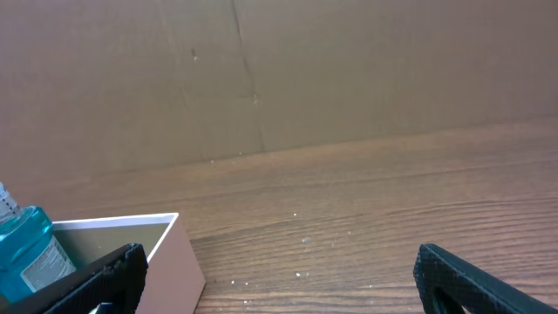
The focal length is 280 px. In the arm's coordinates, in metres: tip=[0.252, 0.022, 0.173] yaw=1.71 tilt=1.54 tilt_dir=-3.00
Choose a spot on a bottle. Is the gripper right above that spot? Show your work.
Bottle: at (36, 262)
Spot straight below the gripper: below the picture
Error right in the picture ≈ -0.252 m
Error up in the picture ≈ 0.125 m
Picture right, in the arm's axes = (cos(yaw), sin(yaw)) = (cos(1.71), sin(1.71)) = (-0.139, 0.990)
Picture up, in the arm's axes = (-sin(yaw), cos(yaw)) = (-0.990, -0.139)
Move = error right × picture right + error up × picture up = -0.252 × (-0.139, 0.990) + 0.125 × (-0.990, -0.139) = (-0.089, -0.267) m
Goal = tip + move = (0.252, 0.022) + (-0.089, -0.267) = (0.163, -0.245) m
Distance to move = √((-0.089)² + (-0.267)²) = 0.281 m
Lined up (within 0.02 m)? 0.281 ≥ 0.02, so no
